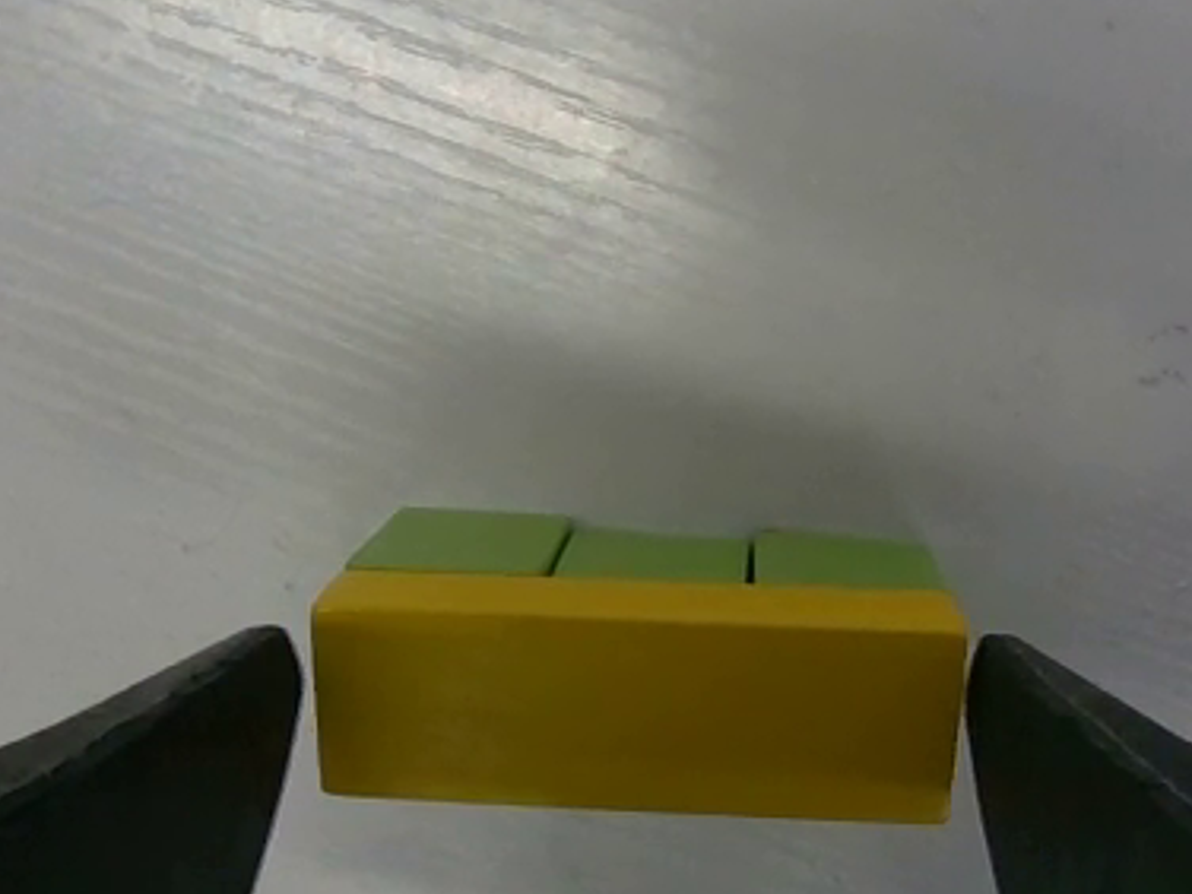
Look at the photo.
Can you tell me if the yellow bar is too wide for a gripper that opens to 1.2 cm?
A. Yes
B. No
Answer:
A
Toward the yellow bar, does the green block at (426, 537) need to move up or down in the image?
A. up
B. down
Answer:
B
